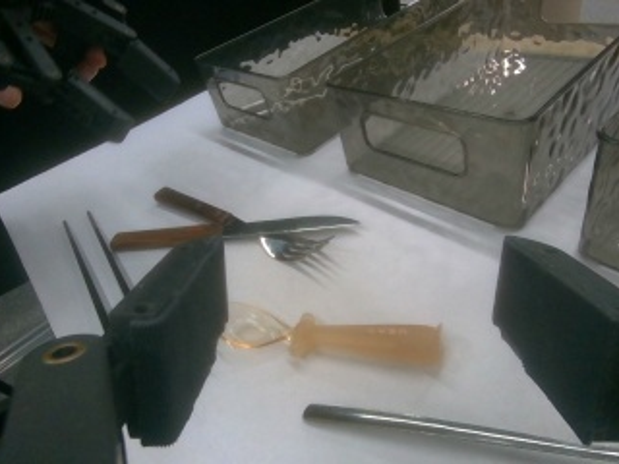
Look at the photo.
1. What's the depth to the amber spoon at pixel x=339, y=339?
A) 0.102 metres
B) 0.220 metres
B
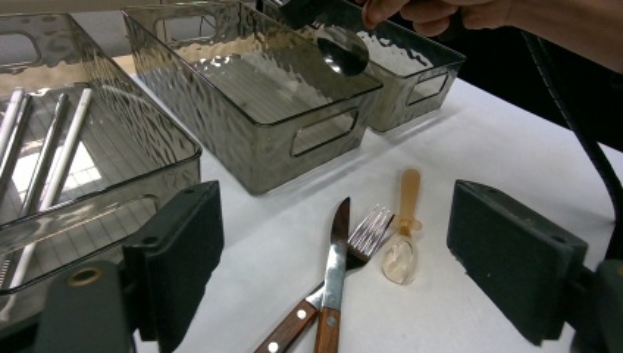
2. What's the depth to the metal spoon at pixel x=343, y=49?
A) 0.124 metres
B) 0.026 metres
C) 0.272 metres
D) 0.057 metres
C
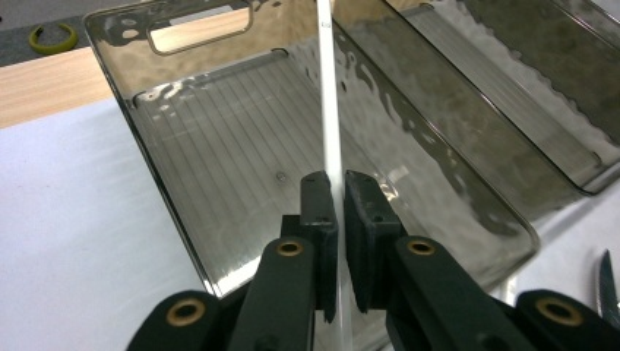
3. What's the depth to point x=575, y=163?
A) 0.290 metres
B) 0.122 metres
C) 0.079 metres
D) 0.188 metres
A
